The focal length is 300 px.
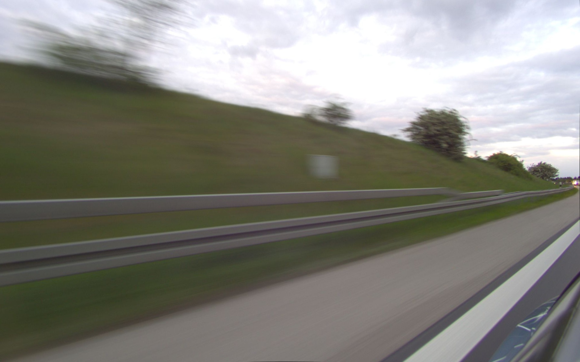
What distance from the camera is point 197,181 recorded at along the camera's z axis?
829 centimetres

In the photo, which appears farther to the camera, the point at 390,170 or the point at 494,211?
the point at 390,170

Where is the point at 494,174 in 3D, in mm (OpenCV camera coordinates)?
(22703, -345, 32614)

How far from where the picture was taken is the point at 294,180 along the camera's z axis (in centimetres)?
1111

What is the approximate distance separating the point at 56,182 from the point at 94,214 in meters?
4.26

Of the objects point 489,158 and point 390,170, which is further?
point 489,158

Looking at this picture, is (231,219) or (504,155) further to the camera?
(504,155)

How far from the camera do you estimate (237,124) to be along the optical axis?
47.0ft

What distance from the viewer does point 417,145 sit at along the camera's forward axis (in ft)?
97.0

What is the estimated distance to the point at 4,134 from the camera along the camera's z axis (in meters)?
7.14

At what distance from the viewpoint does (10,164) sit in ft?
20.7

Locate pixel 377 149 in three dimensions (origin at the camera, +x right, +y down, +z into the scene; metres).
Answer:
(6.60, -1.94, 21.74)

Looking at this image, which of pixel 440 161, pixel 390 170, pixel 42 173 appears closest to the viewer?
pixel 42 173

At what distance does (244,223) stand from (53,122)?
20.9 ft

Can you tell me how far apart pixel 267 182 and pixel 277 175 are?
26.5 inches

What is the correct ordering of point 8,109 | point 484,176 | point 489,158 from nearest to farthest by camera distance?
point 8,109, point 484,176, point 489,158

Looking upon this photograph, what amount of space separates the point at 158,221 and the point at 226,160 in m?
4.38

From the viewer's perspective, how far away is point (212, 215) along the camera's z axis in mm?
7265

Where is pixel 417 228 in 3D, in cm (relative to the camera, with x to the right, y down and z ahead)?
(350, 130, 798)

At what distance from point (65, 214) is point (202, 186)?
5.05m

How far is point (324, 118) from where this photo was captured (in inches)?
858

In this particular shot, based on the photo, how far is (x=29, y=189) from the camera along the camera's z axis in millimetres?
5956

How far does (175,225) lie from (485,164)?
4318 cm
